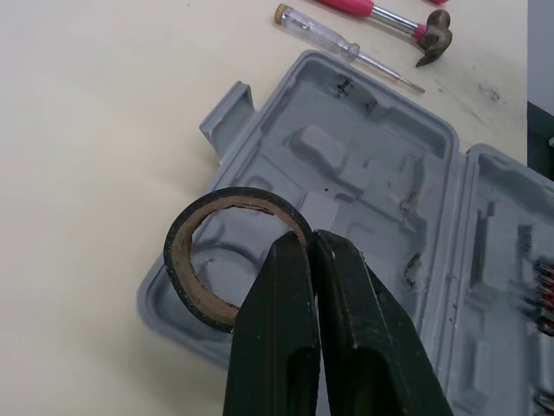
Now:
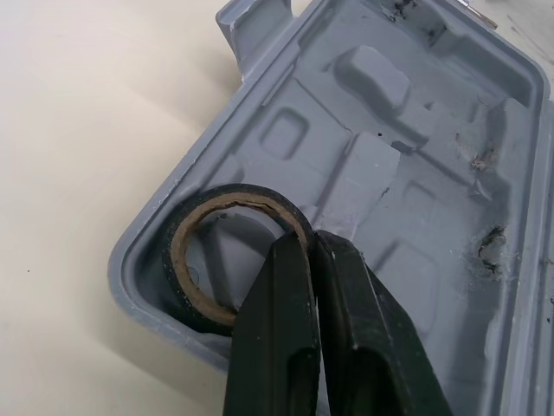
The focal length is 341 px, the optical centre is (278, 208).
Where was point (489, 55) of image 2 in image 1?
[413, 119]
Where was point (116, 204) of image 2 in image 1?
[137, 255]
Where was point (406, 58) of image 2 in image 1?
[348, 126]
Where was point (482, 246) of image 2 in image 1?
[407, 268]
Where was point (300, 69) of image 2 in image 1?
[264, 146]
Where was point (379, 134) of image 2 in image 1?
[326, 190]
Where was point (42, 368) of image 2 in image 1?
[96, 368]
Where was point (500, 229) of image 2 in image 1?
[418, 255]
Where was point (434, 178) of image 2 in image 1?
[370, 219]
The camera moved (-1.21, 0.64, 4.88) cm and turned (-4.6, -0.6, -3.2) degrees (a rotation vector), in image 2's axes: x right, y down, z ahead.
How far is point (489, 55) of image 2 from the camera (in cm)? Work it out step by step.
Match in image 1: (413, 119)
Lens distortion: small
With the camera's turn undone = (413, 119) rotated by (4.6, 0.6, 3.2) degrees = (426, 97)
Parallax in x = 426 - 489 = -63 px
Pixels from centre = 426 - 278 = 148 px
Depth = (focal length * move right - pixels from centre * move ahead) / parallax = (341 * (-1.21) - 148 * 4.88) / (-63) = (-412.61 - 722.24) / (-63) = -1134.85 / (-63) = 18.0 cm
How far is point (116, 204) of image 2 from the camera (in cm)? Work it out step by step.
Match in image 1: (137, 255)
Lens distortion: small
With the camera's turn undone = (137, 255) rotated by (4.6, 0.6, 3.2) degrees = (140, 219)
Parallax in x = 140 - 116 = 24 px
Pixels from centre = 140 - 278 = -138 px
Depth = (focal length * move right - pixels from centre * move ahead) / parallax = (341 * (-1.21) - (-138) * 4.88) / 24 = (-412.61 - (-673.44)) / 24 = 260.83 / 24 = 10.9 cm
